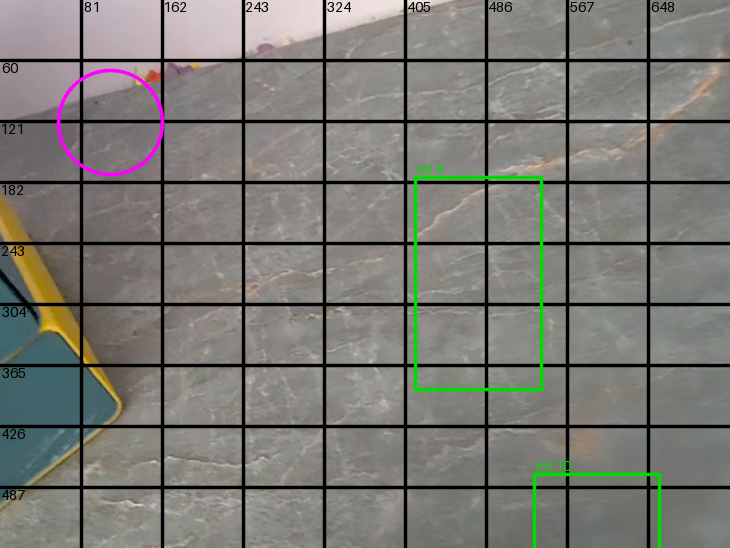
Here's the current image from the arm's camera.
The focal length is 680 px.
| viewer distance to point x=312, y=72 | 48 cm |
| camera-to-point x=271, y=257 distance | 38 cm |
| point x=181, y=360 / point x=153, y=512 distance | 8 cm |
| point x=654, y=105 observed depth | 40 cm |
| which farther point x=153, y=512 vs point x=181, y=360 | point x=181, y=360 |
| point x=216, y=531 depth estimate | 29 cm |
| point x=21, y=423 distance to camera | 29 cm |
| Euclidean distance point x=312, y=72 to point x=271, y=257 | 15 cm |
